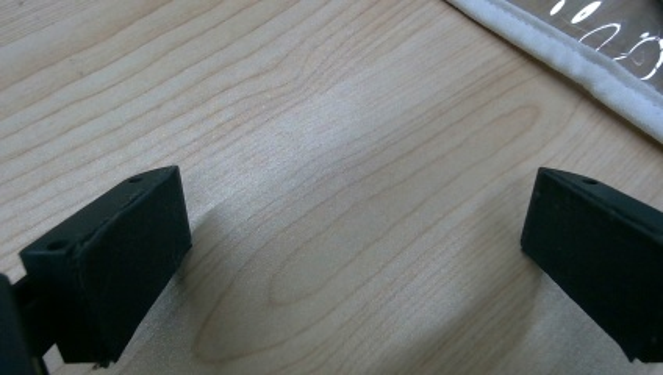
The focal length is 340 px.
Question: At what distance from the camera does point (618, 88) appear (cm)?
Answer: 10.7 centimeters

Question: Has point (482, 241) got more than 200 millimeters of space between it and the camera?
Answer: no

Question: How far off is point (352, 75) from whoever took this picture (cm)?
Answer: 11.9 centimeters

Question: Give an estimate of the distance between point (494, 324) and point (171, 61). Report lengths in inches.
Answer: 5.2 inches

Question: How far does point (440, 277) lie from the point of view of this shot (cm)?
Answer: 9.3 centimeters

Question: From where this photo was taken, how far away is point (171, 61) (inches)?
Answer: 4.7 inches

